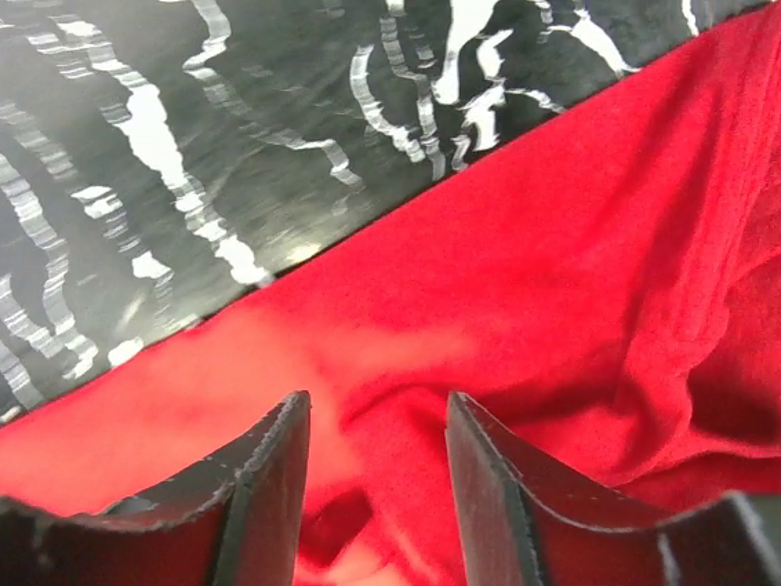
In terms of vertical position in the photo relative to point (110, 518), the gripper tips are further up.
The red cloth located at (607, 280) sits 9 centimeters from the gripper's fingertips.
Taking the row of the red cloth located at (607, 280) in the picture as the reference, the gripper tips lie below it.
